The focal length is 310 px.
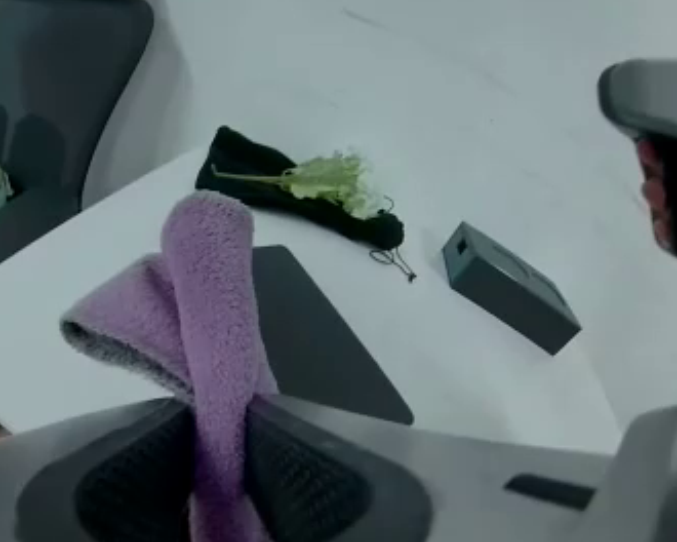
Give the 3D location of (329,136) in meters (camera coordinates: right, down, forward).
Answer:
(-0.007, -0.261, 0.593)

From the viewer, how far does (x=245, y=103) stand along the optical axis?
552 mm

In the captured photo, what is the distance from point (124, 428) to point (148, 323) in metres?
0.04

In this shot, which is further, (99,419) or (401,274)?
(401,274)

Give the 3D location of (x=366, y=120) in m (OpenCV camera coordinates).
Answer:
(0.066, -0.283, 0.579)

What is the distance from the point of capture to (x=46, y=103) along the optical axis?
1.239 feet

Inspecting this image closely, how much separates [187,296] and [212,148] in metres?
0.50

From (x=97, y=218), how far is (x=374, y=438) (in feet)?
1.08

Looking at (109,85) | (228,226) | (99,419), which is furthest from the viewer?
(109,85)

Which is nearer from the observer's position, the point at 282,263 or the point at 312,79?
the point at 282,263

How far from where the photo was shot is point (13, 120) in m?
0.36

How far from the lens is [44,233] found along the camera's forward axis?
0.24 meters

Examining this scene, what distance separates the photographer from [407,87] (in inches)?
21.62

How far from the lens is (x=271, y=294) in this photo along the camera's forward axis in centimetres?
28.8

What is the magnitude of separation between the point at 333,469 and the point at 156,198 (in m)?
0.37

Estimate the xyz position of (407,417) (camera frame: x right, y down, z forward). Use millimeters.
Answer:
(61, 118, 257)

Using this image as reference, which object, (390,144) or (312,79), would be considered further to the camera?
(390,144)

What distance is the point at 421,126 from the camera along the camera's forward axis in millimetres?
586

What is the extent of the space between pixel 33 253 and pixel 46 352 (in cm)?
11.0

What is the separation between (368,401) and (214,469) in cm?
17.2

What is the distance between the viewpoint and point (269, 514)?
0.09 m

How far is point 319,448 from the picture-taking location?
0.08m

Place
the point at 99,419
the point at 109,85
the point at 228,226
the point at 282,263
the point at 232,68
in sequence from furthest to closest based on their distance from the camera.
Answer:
the point at 232,68, the point at 109,85, the point at 282,263, the point at 228,226, the point at 99,419
